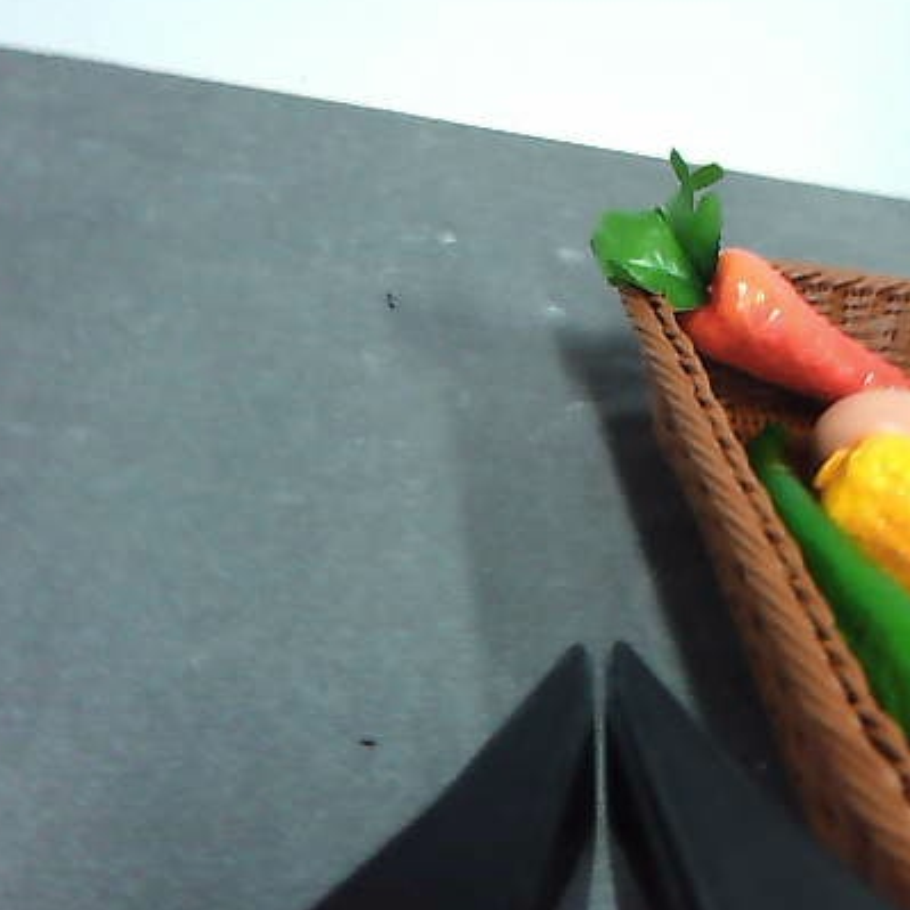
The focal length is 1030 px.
**If the green pepper at <881, 614> were removed, would the number of items to the left of the gripper, from the camera's view, go down?**
no

**Would the centre of the photo get closer to the carrot at <778, 322> if the carrot at <778, 322> were nudged slightly leftward?**
yes

